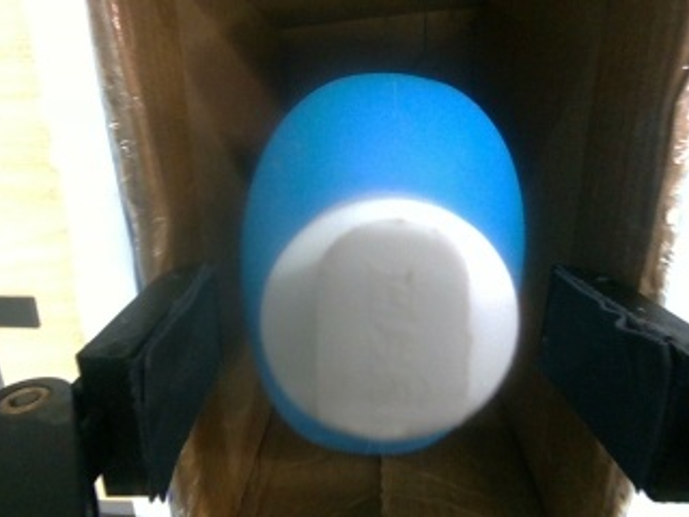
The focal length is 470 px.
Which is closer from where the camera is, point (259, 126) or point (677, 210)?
point (677, 210)

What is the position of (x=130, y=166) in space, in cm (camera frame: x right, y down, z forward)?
(-4.0, -1.7, 8.6)

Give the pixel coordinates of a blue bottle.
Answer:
(384,182)

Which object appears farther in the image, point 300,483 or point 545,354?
point 300,483

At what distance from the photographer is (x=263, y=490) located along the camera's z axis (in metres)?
0.14

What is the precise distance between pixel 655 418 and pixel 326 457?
0.363 feet

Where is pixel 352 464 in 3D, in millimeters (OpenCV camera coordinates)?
(2, 67, 151)

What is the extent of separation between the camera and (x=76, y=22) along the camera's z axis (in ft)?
0.79

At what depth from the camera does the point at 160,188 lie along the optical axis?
0.303 ft

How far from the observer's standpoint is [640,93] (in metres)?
0.09

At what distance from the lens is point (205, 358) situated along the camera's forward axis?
85 millimetres

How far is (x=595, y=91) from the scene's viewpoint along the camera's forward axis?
0.341 feet

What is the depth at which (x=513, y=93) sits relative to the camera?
16.1 cm

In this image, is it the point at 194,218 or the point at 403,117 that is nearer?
the point at 403,117

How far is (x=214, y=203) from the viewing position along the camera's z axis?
12.3 centimetres

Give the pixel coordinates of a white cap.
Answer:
(388, 313)

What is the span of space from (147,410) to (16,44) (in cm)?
28.2

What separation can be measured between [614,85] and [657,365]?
0.197 feet

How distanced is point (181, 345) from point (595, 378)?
0.224 ft
